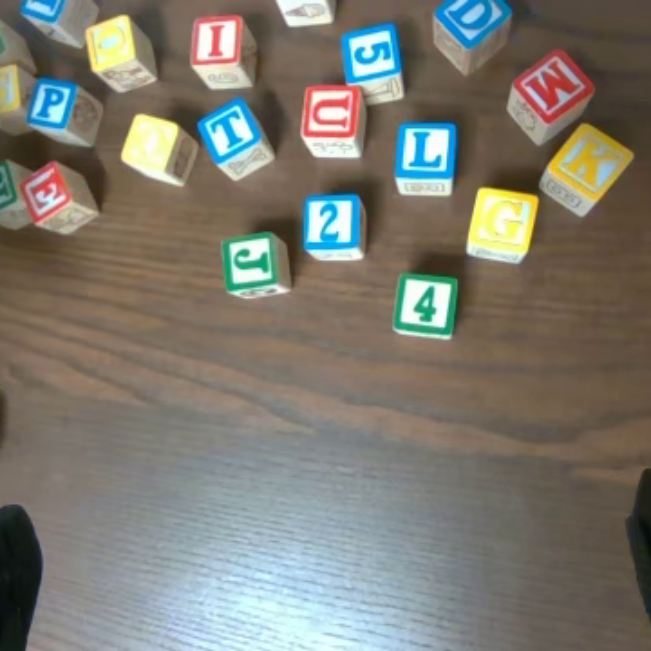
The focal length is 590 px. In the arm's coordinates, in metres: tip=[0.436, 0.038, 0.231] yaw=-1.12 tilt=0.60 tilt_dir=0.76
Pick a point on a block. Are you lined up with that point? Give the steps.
Block: at (592, 161)
Going straight down, the gripper lands at: (403, 442)
Error right in the picture ≈ 0.097 m
Error up in the picture ≈ 0.141 m
Picture right, in the arm's axes = (cos(yaw), sin(yaw)) = (cos(-1.12), sin(-1.12)) = (0.436, -0.900)
Picture up, in the arm's axes = (-sin(yaw), cos(yaw)) = (0.900, 0.436)
Move = error right × picture right + error up × picture up = 0.097 × (0.436, -0.900) + 0.141 × (0.900, 0.436) = (0.169, -0.026) m
New position = tip + move = (0.436, 0.038) + (0.169, -0.026) = (0.605, 0.012) m
Distance to move = √(0.169² + (-0.026)²) = 0.171 m
Lined up (within 0.02 m)? 0.171 ≥ 0.02, so no
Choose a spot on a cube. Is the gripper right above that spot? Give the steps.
Cube: at (257, 273)
Going straight down, the gripper lands at: (403, 442)
Error right in the picture ≈ -0.076 m
Error up in the picture ≈ 0.091 m
Picture right, in the arm's axes = (cos(yaw), sin(yaw)) = (cos(-1.12), sin(-1.12)) = (0.436, -0.900)
Picture up, in the arm's axes = (-sin(yaw), cos(yaw)) = (0.900, 0.436)
Move = error right × picture right + error up × picture up = -0.076 × (0.436, -0.900) + 0.091 × (0.900, 0.436) = (0.049, 0.108) m
New position = tip + move = (0.436, 0.038) + (0.049, 0.108) = (0.485, 0.146) m
Distance to move = √(0.049² + 0.108²) = 0.119 m
Lined up (within 0.02 m)? 0.119 ≥ 0.02, so no
